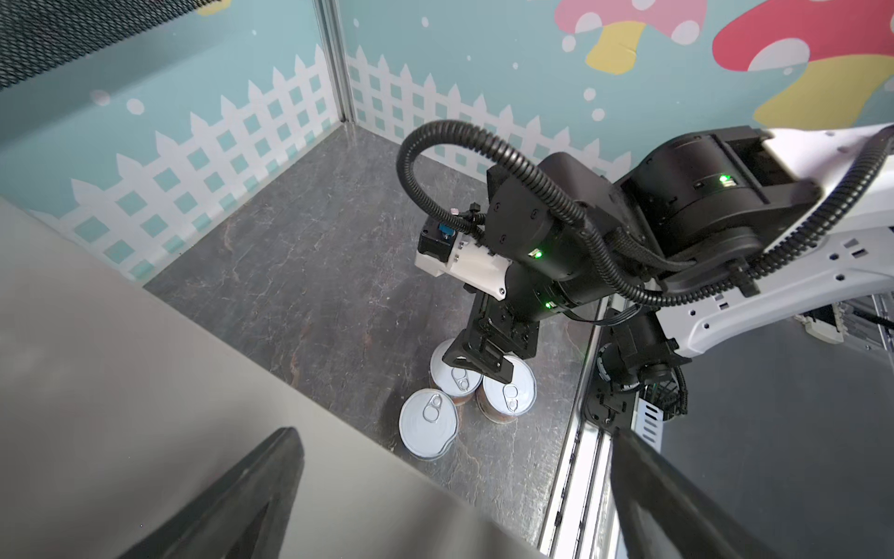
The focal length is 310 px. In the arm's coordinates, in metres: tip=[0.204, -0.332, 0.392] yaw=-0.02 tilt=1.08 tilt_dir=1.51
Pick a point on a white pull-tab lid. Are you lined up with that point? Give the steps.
White pull-tab lid: pixel (430, 420)
Spot straight below the gripper: (428, 492)
Offset right in the image ~ -0.002 m
Offset up in the image ~ 0.069 m
Image right, in the arm's axes = (cos(yaw), sin(yaw)) = (cos(-0.02), sin(-0.02)) = (1.000, -0.020)
Image up, in the arm's axes = (-sin(yaw), cos(yaw)) = (0.020, 1.000)
Move = offset right * image right + offset up * image up = -0.002 * (1.000, -0.020) + 0.069 * (0.020, 1.000) = (-0.001, 0.069) m
Target = tip + move = (0.204, -0.332) + (-0.001, 0.069) = (0.203, -0.263) m
Length of the move = sqrt((-0.001)**2 + 0.069**2) = 0.069 m
Lined up (within 0.02 m)? 0.069 >= 0.02, so no
